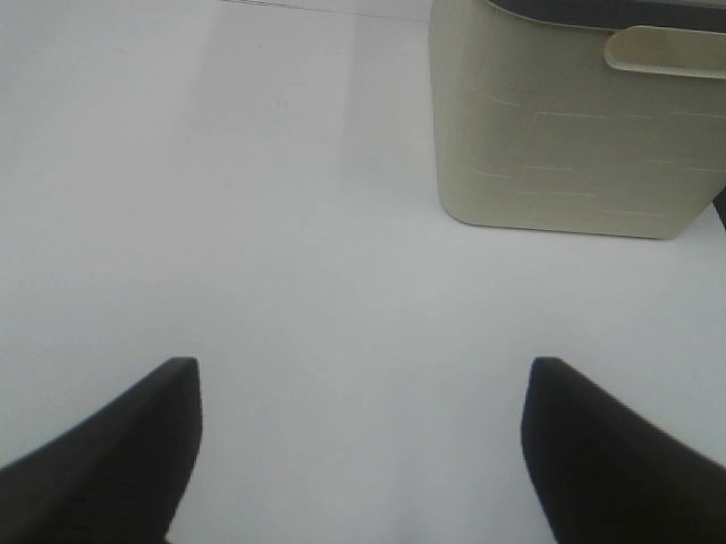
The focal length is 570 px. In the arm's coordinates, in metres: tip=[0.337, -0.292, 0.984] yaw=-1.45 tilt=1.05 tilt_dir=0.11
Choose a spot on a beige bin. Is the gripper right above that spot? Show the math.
Beige bin: at (573, 125)
Where the gripper would land: below the picture
Error right in the picture: about 0.128 m
Error up in the picture: about 0.214 m
Picture right, in the arm's axes = (cos(yaw), sin(yaw)) = (cos(-1.45), sin(-1.45)) = (0.121, -0.993)
Picture up, in the arm's axes = (-sin(yaw), cos(yaw)) = (0.993, 0.121)
Move = error right * picture right + error up * picture up = 0.128 * (0.121, -0.993) + 0.214 * (0.993, 0.121) = (0.228, -0.101) m
New position = tip + move = (0.337, -0.292) + (0.228, -0.101) = (0.565, -0.393) m
Distance to move = sqrt(0.228^2 + (-0.101)^2) = 0.249 m
Lined up (within 0.02 m)? 0.249 >= 0.02, so no
